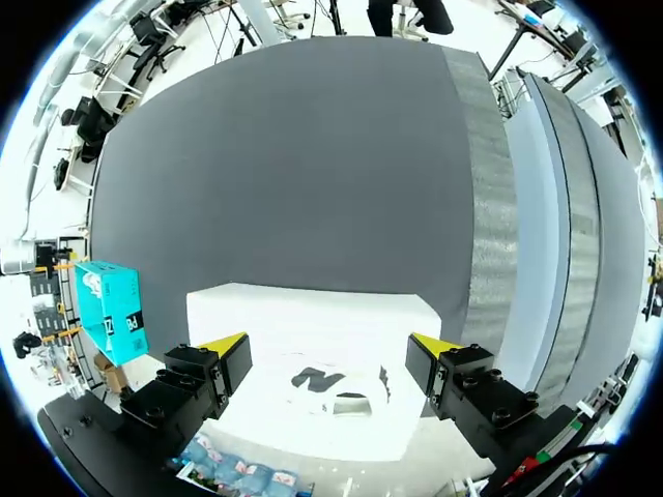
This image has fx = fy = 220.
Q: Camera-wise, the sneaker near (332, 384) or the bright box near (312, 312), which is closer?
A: the bright box
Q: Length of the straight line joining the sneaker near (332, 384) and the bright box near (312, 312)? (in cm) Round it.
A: 17 cm
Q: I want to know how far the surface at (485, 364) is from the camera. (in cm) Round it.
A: 6 cm
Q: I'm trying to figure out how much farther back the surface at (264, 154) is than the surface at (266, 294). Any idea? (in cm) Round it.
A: 7 cm
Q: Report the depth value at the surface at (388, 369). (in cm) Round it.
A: 25 cm
